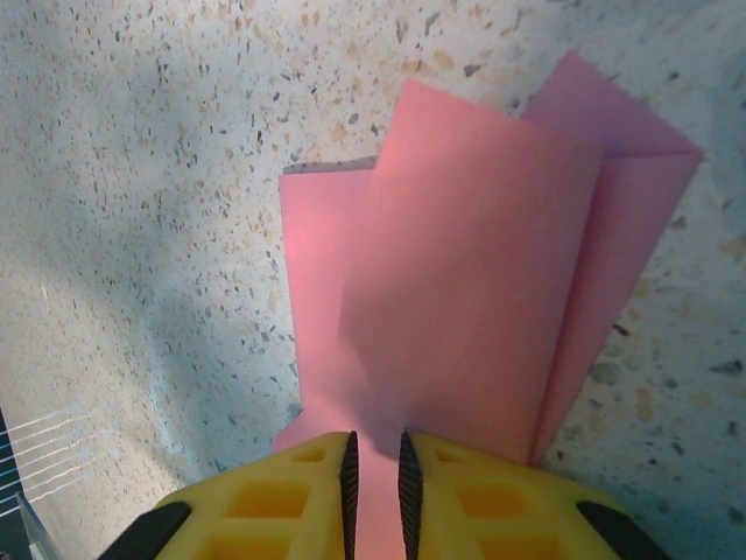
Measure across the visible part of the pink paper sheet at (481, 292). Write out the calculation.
Real size ~ 5.0 cm
Opposite edges: (381, 155), (566, 407)
Apparent size = sqrt((566 - 381)**2 + (407 - 155)**2) = 313 px
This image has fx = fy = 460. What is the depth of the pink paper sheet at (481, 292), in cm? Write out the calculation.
Distance from the camera = focal length * real size / apparent size = 460 * 5.0 / 313 = 7.3 cm
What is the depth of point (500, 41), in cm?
6.4
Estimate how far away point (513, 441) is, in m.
0.074
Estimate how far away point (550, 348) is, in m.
0.067
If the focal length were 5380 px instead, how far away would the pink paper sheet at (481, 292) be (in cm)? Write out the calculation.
Distance from the camera = focal length * real size / apparent size = 5380 * 5.0 / 313 = 85.9 cm
